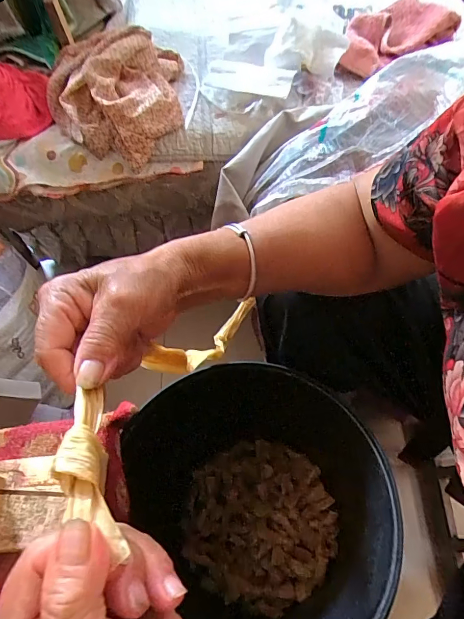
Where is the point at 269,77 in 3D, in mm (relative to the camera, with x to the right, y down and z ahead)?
(61, -374, 616)

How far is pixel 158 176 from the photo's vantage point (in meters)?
0.660

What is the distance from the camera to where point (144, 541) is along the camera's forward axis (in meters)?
0.184

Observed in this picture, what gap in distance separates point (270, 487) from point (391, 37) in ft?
2.681

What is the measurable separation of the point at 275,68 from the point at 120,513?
25.83 inches

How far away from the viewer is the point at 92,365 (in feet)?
0.691

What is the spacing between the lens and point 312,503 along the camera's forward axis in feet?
2.041

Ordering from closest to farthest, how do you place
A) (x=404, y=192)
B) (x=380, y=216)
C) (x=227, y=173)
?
(x=404, y=192), (x=380, y=216), (x=227, y=173)

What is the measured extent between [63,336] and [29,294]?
0.591 m

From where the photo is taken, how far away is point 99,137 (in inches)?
24.89

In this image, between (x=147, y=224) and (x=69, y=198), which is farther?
(x=147, y=224)

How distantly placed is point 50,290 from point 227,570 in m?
0.594

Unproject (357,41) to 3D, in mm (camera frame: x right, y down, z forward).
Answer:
(207, -443, 630)

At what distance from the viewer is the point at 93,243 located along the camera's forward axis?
3.304 feet

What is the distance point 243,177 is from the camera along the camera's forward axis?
0.588 m

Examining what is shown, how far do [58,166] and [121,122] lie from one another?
14.3 centimetres

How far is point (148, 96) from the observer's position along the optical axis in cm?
61.4

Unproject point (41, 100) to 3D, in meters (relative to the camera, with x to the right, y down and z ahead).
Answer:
(-0.352, -0.387, 0.706)

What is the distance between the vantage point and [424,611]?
1.950ft

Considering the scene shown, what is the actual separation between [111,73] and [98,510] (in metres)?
0.687

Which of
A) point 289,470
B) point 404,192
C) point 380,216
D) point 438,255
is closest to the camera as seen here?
point 438,255

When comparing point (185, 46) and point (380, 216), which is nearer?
point (380, 216)

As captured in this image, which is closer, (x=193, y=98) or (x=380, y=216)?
(x=380, y=216)
